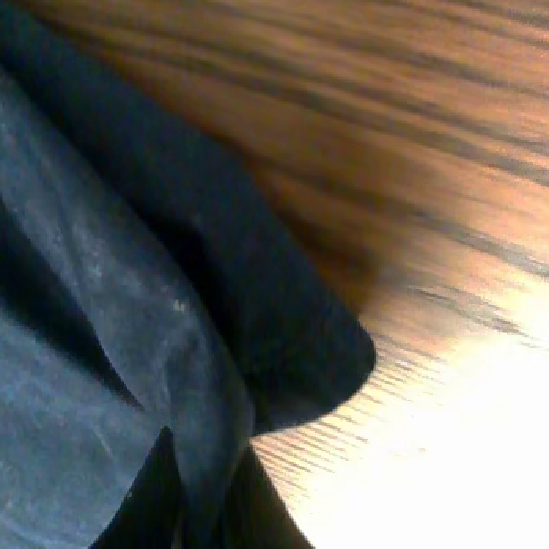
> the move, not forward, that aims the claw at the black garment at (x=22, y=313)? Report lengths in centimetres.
3.6 centimeters to the left, 1.9 centimeters up
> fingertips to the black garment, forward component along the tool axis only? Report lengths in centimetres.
~1.7 centimeters
